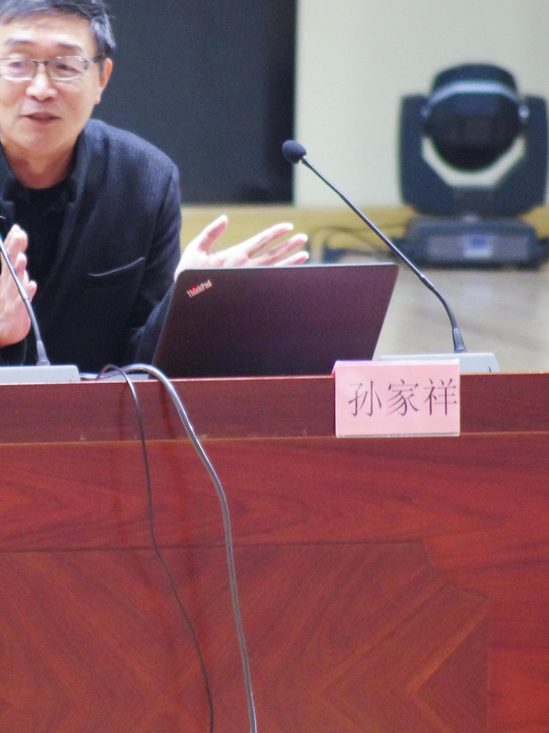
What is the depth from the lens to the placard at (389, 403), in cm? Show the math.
Opposite edges: (335, 398), (459, 398)
Physical span across the line of sight ~ 16.9 cm
Span in pixels = 459 - 335 = 124 px
Focal length ~ 10760 px
Distance from the camera = focal length * physical span / span in pixels = 10760 * 16.9 / 124 = 1466.5 cm
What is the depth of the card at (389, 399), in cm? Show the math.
Opposite edges: (335, 399), (459, 399)
Physical span across the line of sight ~ 17.0 cm
Span in pixels = 459 - 335 = 124 px
Distance from the camera = focal length * physical span / span in pixels = 10760 * 17.0 / 124 = 1475.2 cm
